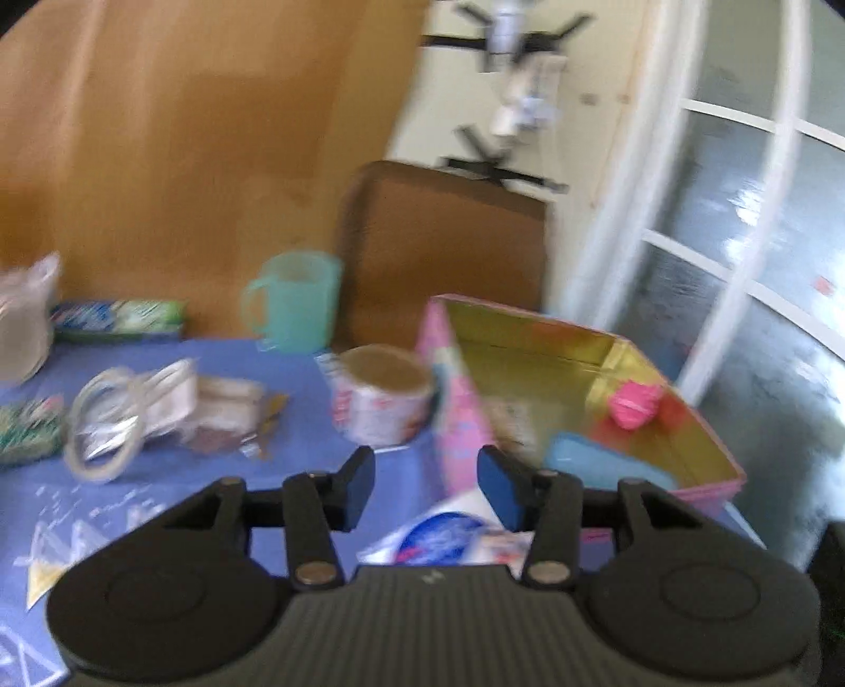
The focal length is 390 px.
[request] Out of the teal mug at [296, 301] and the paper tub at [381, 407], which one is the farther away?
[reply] The teal mug.
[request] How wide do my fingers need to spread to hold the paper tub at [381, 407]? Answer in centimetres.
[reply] About 9.2 centimeters.
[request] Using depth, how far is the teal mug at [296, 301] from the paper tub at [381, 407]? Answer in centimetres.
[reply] About 16.7 centimeters.
